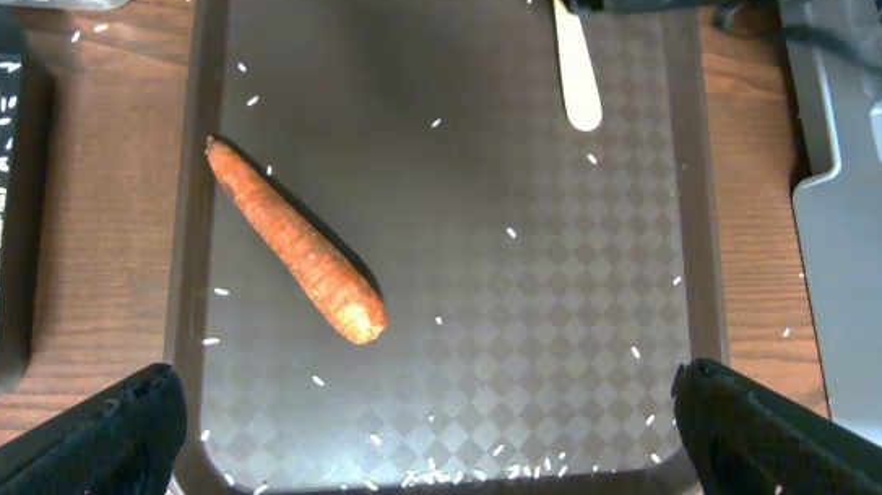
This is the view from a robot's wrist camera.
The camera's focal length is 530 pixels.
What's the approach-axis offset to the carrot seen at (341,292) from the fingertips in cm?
13.4 cm.

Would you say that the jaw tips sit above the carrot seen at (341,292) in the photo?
No.

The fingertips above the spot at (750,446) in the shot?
Yes.

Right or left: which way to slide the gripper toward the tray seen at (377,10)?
Left.

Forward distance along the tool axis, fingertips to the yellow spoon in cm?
24.2 cm.

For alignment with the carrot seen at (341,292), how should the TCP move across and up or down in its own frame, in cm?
Left: 3.9 cm; down: 7.5 cm.

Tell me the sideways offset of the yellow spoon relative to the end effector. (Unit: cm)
Right: 9.5 cm.

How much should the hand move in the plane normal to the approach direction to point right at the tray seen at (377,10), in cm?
Left: 2.8 cm; up: 3.8 cm.

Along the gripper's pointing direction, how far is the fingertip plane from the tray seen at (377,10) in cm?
25.6 cm.

